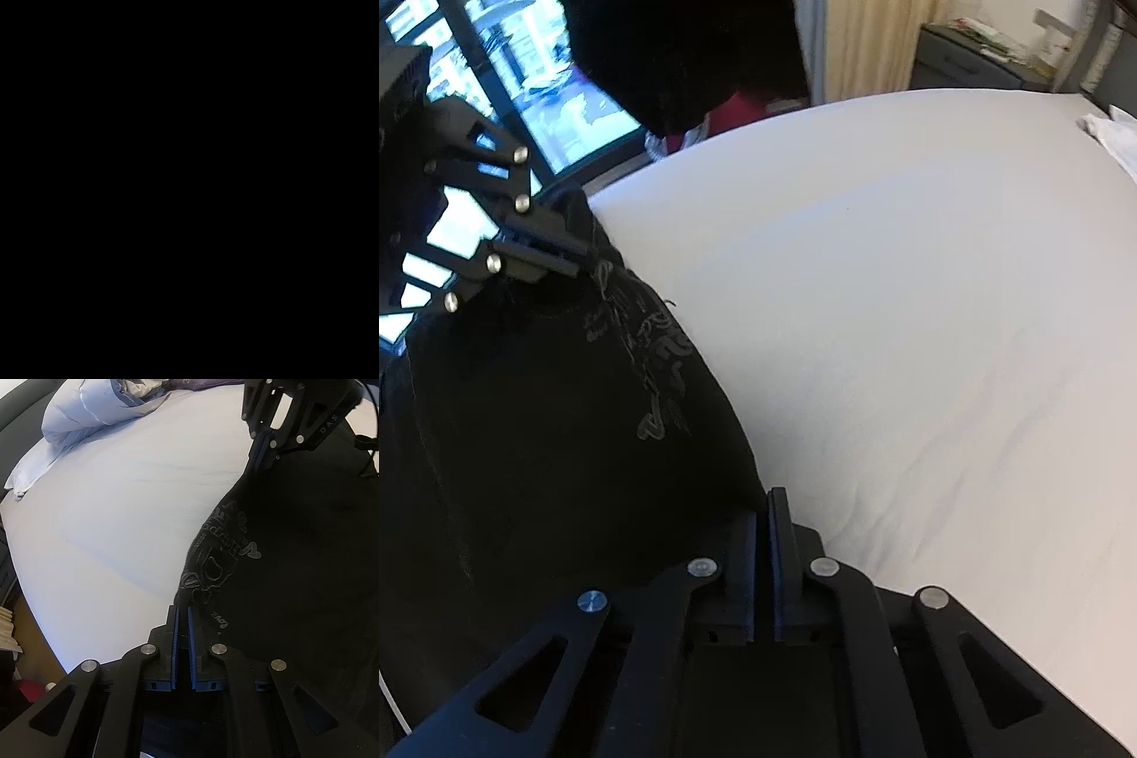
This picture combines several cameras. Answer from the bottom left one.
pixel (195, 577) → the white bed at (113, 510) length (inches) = 9
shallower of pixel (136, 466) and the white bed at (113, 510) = white bed at (113, 510)
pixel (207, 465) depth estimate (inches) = 12
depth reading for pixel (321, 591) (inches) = 6
